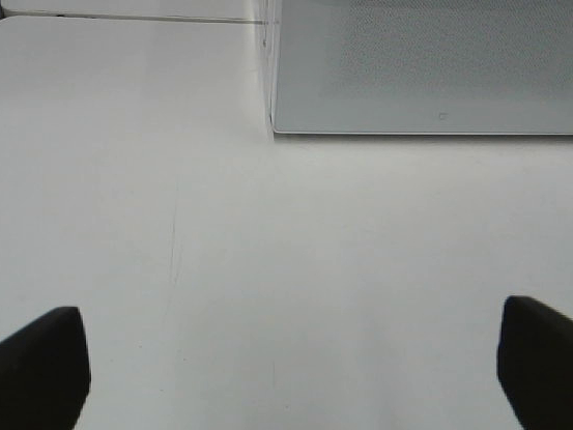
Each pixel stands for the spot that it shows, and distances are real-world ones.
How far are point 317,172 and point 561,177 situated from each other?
261 mm

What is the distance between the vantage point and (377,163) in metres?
0.55

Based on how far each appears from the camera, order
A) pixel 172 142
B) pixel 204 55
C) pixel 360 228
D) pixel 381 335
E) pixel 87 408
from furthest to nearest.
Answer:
pixel 204 55 > pixel 172 142 > pixel 360 228 > pixel 381 335 > pixel 87 408

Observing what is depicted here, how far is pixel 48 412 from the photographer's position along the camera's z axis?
10.4cm

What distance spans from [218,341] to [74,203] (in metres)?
0.20

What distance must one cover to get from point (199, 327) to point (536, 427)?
0.34 m

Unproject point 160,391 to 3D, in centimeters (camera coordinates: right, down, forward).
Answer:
(-9.3, 13.0, 38.7)

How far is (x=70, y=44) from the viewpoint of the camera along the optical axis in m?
0.65

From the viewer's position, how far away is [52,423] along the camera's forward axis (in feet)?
0.35

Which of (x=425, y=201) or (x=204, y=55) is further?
(x=204, y=55)

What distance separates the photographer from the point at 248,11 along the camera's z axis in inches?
28.17

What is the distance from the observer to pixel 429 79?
0.50 metres

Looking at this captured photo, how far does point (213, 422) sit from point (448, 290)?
224 mm

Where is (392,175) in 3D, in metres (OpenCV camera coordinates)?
(0.111, -0.041, 0.535)

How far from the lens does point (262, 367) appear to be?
40.2 cm

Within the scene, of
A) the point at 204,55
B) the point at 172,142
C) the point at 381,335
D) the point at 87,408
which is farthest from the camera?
the point at 204,55

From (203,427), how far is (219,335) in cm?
6.9

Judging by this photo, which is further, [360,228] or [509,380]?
[360,228]

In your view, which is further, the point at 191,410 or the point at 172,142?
the point at 172,142

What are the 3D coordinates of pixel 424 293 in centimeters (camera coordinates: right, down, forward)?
(12.0, 6.8, 45.0)

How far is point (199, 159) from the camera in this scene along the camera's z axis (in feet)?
1.75

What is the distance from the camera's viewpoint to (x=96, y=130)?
552 mm

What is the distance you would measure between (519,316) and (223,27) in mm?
656
